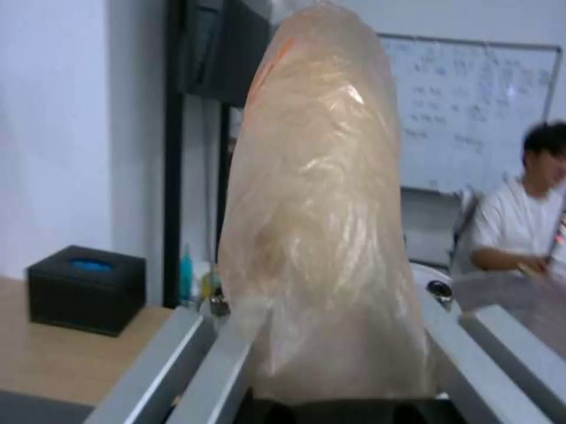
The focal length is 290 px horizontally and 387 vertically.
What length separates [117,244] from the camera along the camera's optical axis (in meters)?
0.77

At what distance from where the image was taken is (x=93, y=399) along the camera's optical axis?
1.584ft

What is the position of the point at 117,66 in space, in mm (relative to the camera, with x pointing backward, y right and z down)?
(-688, -403, -267)

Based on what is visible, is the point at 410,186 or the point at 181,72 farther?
the point at 410,186

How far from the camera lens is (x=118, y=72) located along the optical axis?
2.273 ft

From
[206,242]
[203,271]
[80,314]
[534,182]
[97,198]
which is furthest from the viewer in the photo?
[534,182]

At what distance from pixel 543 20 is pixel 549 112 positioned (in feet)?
1.88

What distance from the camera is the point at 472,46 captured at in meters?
2.42

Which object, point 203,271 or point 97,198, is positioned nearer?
point 97,198

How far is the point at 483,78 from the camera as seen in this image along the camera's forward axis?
8.052ft

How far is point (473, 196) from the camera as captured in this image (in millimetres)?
1876

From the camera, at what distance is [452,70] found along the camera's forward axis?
245.8cm

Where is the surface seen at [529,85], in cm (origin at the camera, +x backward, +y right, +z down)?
(-244.1, 211.9, -83.3)

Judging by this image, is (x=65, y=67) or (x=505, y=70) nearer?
(x=65, y=67)

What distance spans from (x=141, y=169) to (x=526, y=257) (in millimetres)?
1708

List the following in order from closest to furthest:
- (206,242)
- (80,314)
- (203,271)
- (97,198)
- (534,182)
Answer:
(80,314) → (97,198) → (203,271) → (206,242) → (534,182)

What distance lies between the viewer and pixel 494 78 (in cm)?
244.9

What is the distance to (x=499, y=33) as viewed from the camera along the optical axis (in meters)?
2.41

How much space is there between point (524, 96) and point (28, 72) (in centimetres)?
327.0

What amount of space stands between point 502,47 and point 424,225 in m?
1.33

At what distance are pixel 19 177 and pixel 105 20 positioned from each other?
0.38 meters

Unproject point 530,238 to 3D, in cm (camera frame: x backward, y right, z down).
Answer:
(-163.7, 142.3, 10.5)

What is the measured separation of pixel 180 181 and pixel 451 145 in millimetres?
2522
